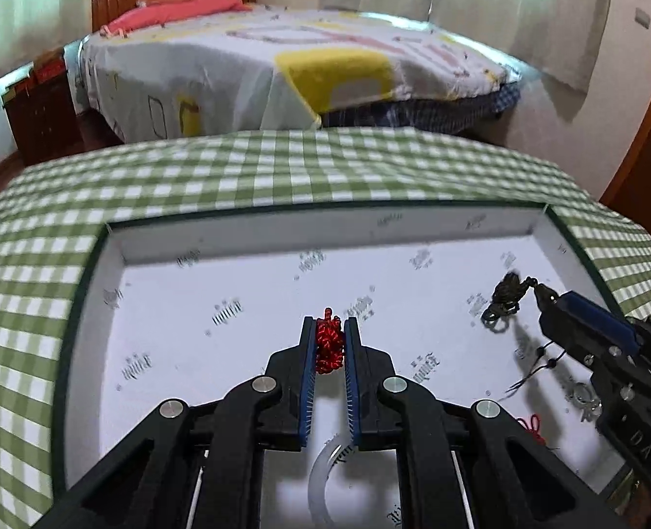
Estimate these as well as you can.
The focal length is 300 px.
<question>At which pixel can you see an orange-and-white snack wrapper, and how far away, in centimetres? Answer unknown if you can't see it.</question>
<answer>unknown</answer>
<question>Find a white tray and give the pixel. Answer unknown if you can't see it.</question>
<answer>(x=568, y=251)</answer>
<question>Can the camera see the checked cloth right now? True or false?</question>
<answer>True</answer>
